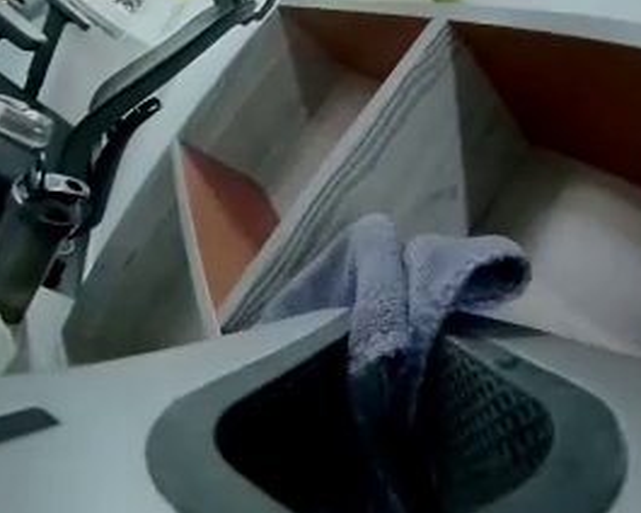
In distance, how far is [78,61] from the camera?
933 millimetres

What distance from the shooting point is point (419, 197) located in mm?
213

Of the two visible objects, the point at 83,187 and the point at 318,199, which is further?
the point at 83,187

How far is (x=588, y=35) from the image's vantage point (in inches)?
3.57

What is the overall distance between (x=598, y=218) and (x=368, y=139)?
156 millimetres

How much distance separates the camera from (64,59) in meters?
0.907

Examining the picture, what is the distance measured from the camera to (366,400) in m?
0.101

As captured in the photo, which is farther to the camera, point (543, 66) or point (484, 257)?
point (543, 66)

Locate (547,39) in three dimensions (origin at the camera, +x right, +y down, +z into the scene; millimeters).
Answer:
(90, -83, 109)

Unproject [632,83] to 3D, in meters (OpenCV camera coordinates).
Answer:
(0.117, -0.058, 0.095)

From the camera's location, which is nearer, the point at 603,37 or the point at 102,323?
the point at 603,37

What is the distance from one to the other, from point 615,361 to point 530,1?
34.5 cm

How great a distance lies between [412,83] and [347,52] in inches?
9.44

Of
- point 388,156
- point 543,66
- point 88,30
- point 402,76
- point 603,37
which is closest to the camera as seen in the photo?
point 603,37

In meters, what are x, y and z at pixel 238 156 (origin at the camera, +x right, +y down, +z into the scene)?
(-0.110, -0.126, 0.470)

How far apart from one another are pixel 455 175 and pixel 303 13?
250 millimetres

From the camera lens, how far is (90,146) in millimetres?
667

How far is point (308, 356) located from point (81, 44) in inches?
49.24

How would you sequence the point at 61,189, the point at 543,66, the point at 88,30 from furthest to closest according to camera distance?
the point at 88,30 → the point at 61,189 → the point at 543,66

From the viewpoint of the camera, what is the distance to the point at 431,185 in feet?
0.693

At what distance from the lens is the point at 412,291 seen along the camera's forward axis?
3.95 inches

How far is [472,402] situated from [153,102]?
3.138 ft

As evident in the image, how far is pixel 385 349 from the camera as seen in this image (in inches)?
3.52
